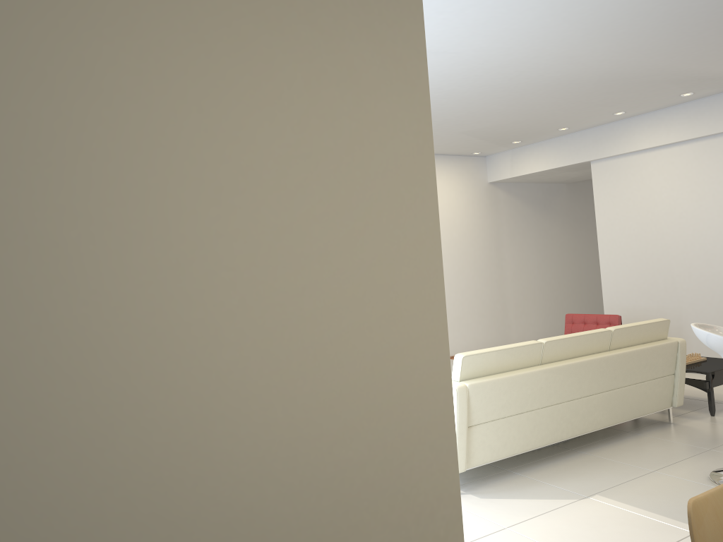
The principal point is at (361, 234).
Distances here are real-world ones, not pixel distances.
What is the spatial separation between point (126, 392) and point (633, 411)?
4641 millimetres

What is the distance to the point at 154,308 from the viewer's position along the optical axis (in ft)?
5.26

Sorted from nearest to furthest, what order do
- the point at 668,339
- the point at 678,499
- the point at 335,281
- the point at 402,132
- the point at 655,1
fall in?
1. the point at 335,281
2. the point at 402,132
3. the point at 678,499
4. the point at 655,1
5. the point at 668,339

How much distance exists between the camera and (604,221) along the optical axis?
8.41 m

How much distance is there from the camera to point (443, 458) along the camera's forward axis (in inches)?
80.5

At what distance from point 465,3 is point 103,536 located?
11.8 feet

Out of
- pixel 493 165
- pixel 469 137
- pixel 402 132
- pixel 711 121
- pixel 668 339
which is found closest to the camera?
pixel 402 132

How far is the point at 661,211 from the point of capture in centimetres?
770

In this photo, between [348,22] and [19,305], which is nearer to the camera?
[19,305]

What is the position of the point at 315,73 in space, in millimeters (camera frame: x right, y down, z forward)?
(-139, -490, 1910)

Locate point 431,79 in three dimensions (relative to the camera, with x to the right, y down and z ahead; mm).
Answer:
(635, -1400, 5654)

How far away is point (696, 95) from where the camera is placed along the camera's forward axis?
700cm

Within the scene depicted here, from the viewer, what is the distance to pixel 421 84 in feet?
6.96

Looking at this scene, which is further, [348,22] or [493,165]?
[493,165]

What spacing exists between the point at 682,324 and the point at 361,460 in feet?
22.5

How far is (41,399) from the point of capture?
1455 millimetres

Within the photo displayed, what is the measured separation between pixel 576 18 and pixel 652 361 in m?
2.81

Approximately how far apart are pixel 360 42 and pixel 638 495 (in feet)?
11.2

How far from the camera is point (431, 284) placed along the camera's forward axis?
2.08 m

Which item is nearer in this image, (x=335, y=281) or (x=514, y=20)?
(x=335, y=281)

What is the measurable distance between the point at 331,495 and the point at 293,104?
1155mm

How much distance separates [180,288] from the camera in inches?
64.7

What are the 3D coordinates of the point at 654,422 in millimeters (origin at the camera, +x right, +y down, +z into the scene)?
(2587, 1661, 5513)
